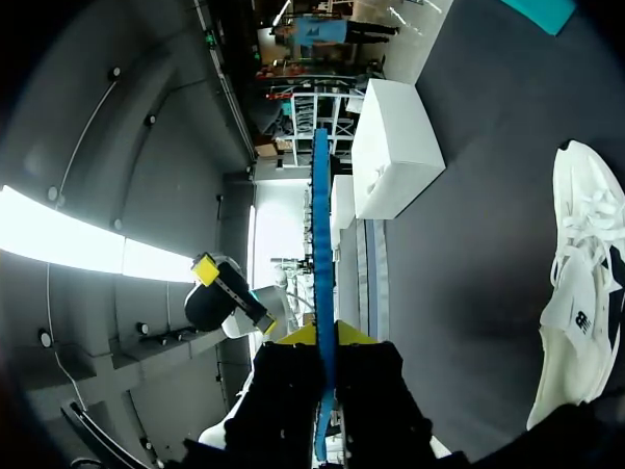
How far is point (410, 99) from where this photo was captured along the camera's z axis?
0.461 meters

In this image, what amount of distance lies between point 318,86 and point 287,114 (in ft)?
2.406

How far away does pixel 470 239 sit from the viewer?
1.101 ft

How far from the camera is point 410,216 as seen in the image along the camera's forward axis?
0.621 m

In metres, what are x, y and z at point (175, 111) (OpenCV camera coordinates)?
(-2.370, -2.083, 2.737)

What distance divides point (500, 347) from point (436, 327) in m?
0.228

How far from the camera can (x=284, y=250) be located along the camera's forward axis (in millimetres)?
4825

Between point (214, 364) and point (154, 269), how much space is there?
363.8 cm

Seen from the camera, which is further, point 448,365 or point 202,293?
point 448,365

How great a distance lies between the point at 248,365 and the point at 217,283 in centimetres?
505.8

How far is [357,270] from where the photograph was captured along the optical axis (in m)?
1.438

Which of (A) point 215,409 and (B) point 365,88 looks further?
(A) point 215,409

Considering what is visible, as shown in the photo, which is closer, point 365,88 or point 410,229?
point 410,229

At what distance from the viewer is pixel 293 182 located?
16.685ft

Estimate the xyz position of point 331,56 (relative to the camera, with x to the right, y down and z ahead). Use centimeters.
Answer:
(34.7, -426.4, 393.1)

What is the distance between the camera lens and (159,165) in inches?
105.06

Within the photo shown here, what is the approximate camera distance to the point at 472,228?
329 mm

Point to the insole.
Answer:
[322,225]
